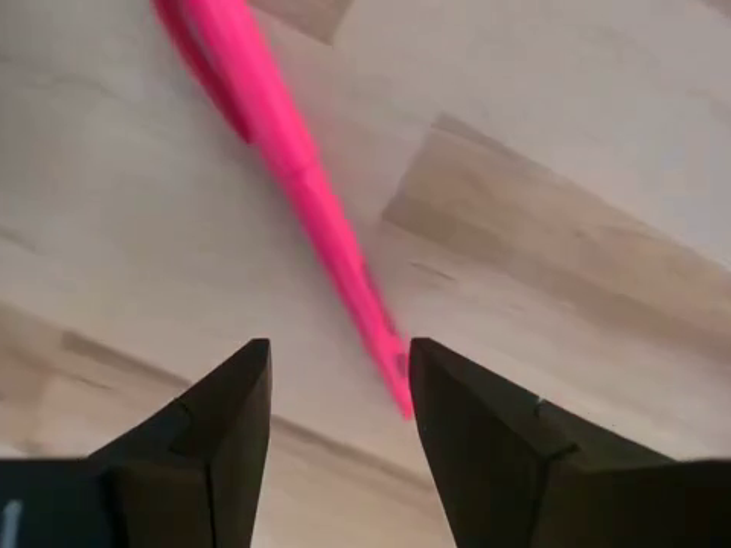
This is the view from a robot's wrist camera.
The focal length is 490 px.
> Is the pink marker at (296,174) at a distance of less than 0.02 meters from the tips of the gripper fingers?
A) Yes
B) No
B)
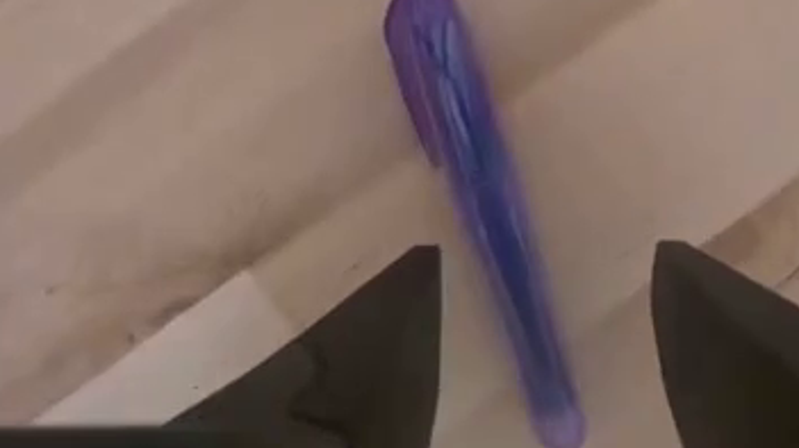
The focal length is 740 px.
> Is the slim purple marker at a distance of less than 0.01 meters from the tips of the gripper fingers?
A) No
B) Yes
A)
